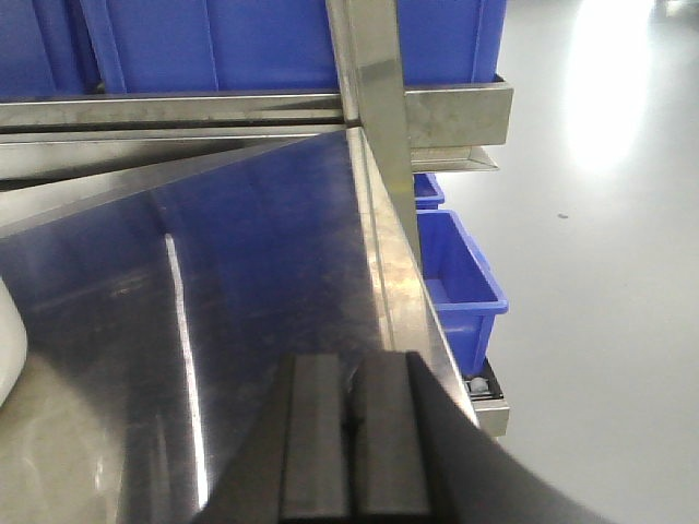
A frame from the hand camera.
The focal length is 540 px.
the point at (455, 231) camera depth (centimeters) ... 125.1
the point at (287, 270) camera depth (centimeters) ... 35.3
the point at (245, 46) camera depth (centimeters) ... 58.7
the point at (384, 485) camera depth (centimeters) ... 7.9
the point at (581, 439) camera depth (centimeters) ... 104.3
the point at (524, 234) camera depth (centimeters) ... 169.2
